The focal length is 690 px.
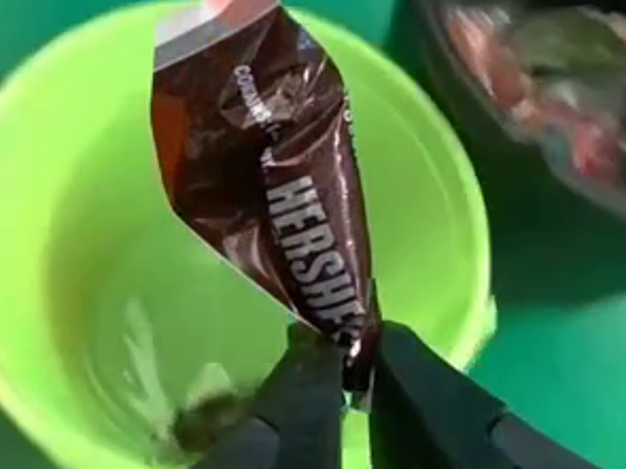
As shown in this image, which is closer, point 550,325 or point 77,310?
point 77,310

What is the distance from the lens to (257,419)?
7.4 cm

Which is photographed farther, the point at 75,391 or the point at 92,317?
the point at 92,317

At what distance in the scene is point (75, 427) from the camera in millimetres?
173

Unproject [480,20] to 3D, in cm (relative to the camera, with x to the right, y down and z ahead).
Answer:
(7.1, -9.1, 29.5)

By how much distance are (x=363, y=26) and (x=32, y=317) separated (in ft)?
0.765

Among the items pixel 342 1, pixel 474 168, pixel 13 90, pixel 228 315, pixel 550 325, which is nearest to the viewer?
pixel 13 90

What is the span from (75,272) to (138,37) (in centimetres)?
9.8

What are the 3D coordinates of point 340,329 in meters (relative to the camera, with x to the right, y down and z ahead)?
(0.004, 0.014, 0.101)

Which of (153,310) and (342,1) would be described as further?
(342,1)

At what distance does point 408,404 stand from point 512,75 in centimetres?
24.1

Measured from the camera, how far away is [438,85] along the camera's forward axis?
20.3 cm

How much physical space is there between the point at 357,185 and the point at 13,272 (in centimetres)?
14.8

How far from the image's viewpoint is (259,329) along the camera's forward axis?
293mm

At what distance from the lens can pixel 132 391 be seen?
10.79 inches

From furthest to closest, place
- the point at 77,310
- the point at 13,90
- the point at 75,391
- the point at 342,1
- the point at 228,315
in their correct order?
the point at 342,1
the point at 228,315
the point at 77,310
the point at 75,391
the point at 13,90

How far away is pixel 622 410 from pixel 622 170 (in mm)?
110

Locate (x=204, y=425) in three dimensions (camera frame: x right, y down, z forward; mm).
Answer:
(-43, 75, 271)

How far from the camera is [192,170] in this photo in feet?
0.330

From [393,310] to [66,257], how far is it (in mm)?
122

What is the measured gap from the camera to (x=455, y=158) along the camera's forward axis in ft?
0.674

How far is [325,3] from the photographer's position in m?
0.371

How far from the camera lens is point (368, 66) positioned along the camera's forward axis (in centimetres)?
21.8
